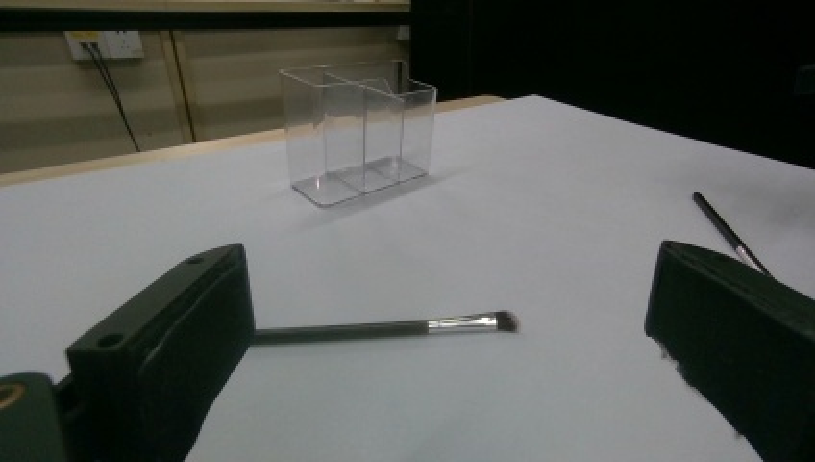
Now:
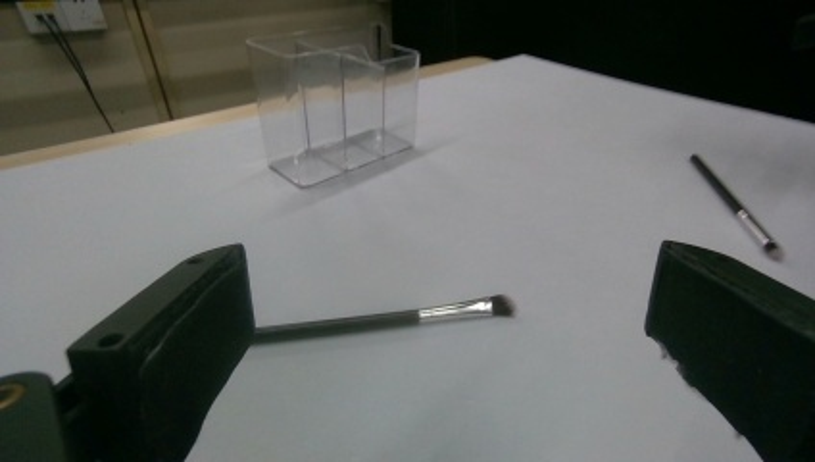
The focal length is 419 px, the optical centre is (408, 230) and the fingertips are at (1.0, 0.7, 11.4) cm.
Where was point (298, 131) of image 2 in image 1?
[321, 156]
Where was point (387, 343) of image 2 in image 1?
[395, 349]
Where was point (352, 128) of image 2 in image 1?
[371, 154]
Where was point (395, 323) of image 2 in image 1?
[404, 332]
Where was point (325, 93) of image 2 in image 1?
[349, 121]
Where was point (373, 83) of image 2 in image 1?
[393, 115]
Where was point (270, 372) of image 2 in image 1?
[276, 374]
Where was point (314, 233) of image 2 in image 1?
[330, 248]
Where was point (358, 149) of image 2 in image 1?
[375, 174]
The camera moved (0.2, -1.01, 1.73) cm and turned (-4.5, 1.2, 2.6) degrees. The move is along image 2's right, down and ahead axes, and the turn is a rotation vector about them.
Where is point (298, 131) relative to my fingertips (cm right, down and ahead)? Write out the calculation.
Same point in image 1: (321, 156)
Lens distortion: small
Corrected for the turn = (321, 156) rotated by (4.5, -1.2, -2.6) degrees = (306, 125)
Disparity in x = 306 − 298 = 8 px, too small to triangulate
Depth by eye ≈ 30.0 cm
Right of the camera = (x − centre x) × depth ÷ focal length = (298 − 408) × 30.0 ÷ 419 = -7.9 cm
Down from the camera = (y − centre y) × depth ÷ focal length = (131 − 230) × 30.0 ÷ 419 = -7.1 cm
Offset = (right, down, depth) − fingertips = (-7.9, -7.1, 30.0) − (1.0, 0.7, 11.4) = (-8.9, -7.8, 18.6) cm
Between the fingers? no
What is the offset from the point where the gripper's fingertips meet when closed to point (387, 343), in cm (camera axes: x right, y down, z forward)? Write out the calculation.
Same point in image 1: (395, 349)
Lens distortion: small
Corrected for the turn = (395, 349) rotated by (4.5, -1.2, -2.6) degrees = (391, 315)
Disparity in y = 315 − 343 = -28 px
Pixels from centre = 315 − 230 = 85 px
Depth = (focal length × move down − pixels from centre × move ahead) ÷ disparity = (419 × (-1.01) − 85 × 1.73) ÷ (-28) = (-423.19 − 147.05) ÷ (-28) = -570.24 ÷ (-28) = 20.4 cm
Right of the camera = (x − centre x) × depth ÷ focal length = (387 − 408) × 20.4 ÷ 419 = -1.0 cm
Down from the camera = (y − centre y) × depth ÷ focal length = (343 − 230) × 20.4 ÷ 419 = 5.5 cm
Offset = (right, down, depth) − fingertips = (-1.0, 5.5, 20.4) − (1.0, 0.7, 11.4) = (-2.0, 4.8, 9.0) cm
Between the fingers? no
